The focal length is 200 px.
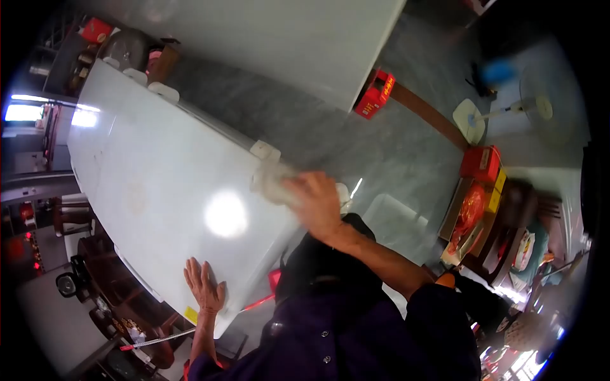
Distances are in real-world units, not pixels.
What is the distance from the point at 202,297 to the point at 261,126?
3.497 ft

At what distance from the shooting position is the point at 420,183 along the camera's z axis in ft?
4.14

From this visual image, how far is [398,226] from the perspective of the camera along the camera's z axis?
136.3 cm

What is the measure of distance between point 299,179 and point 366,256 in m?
0.20

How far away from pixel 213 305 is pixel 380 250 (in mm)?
452

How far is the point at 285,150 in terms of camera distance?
1227 mm

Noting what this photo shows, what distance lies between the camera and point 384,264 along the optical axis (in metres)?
0.33

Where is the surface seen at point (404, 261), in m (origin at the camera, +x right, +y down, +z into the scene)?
(0.214, 0.144, 0.332)

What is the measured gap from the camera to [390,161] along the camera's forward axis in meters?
1.24

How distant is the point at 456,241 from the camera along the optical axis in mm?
1004

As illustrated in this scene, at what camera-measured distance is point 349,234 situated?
0.36 meters

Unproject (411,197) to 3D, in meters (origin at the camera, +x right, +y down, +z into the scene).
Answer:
(0.877, 0.053, 1.319)

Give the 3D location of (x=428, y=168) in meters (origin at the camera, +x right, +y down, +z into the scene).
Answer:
(0.976, -0.159, 1.212)

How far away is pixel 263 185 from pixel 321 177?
0.367ft

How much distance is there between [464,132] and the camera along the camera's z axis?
108.1 cm

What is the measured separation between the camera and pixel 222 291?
0.46 m

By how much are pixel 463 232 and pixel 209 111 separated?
2059 millimetres
